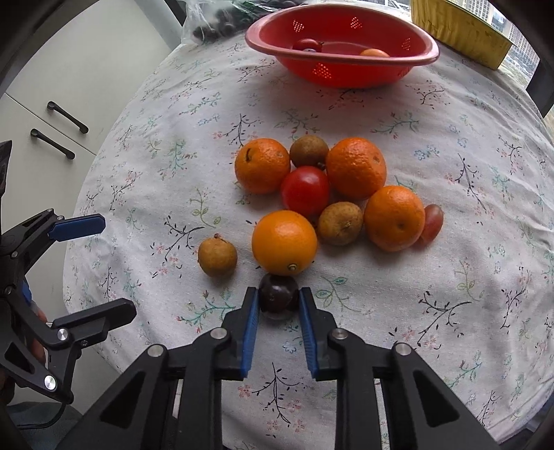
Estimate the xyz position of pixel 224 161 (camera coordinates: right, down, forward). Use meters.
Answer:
(-0.044, -0.065, 0.163)

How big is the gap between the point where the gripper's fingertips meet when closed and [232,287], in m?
0.03

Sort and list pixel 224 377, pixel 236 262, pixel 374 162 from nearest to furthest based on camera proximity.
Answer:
1. pixel 224 377
2. pixel 374 162
3. pixel 236 262

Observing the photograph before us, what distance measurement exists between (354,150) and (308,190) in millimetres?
36

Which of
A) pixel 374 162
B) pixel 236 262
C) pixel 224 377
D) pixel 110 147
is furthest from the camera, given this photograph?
pixel 110 147

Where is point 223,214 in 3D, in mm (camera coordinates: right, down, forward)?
(-39, -19, 150)

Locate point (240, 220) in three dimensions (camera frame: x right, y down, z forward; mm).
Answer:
(-26, -14, 146)

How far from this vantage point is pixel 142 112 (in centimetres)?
22.9

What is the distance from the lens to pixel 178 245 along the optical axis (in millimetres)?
157

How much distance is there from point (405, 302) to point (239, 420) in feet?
0.47

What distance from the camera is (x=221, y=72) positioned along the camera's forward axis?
0.673 feet

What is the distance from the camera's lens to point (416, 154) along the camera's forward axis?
128 millimetres

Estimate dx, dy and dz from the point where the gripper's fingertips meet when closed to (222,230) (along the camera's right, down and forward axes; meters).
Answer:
(-0.040, -0.043, 0.017)

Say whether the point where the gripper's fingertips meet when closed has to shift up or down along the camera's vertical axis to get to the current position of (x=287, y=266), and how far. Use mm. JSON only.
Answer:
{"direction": "up", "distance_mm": 23}

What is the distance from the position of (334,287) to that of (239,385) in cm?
9.6

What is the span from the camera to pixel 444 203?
11.4 cm

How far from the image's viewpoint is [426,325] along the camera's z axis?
0.343ft

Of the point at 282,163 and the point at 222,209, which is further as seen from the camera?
the point at 222,209

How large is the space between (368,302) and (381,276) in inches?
0.70

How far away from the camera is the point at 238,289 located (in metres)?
0.14

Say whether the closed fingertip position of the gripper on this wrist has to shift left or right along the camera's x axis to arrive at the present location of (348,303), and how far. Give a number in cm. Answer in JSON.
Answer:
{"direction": "right", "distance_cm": 4.2}

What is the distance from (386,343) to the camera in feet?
0.36

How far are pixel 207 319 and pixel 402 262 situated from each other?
0.14 m

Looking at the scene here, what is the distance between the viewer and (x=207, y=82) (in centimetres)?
20.5

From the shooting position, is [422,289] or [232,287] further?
[232,287]

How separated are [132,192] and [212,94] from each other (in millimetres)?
142
